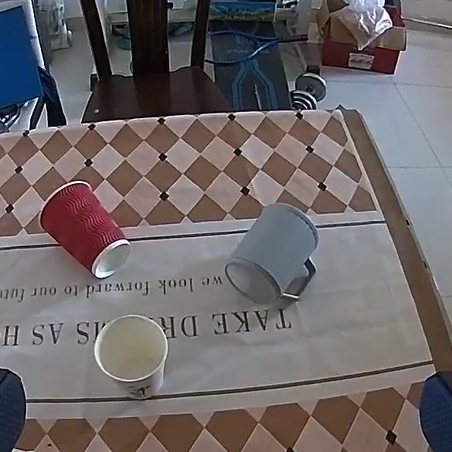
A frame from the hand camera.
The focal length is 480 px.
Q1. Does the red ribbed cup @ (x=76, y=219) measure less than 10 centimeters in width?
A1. yes

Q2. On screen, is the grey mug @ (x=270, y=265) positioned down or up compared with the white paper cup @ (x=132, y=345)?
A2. up

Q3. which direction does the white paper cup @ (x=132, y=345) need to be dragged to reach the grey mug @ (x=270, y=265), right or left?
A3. right

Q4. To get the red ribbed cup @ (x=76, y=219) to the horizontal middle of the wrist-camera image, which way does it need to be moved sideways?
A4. right

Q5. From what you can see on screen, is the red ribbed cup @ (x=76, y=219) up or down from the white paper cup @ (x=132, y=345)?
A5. up

